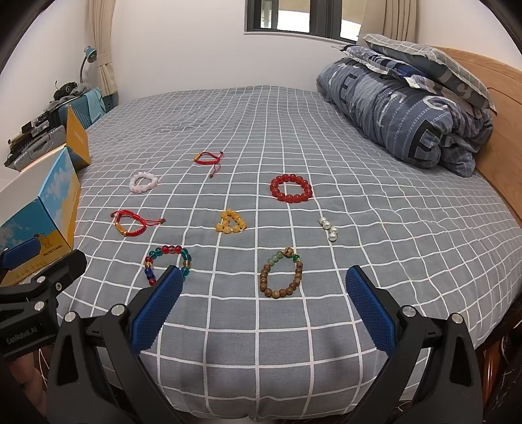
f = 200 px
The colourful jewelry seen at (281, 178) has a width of 0.07 meters.
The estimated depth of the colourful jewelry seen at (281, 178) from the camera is 0.37 meters.
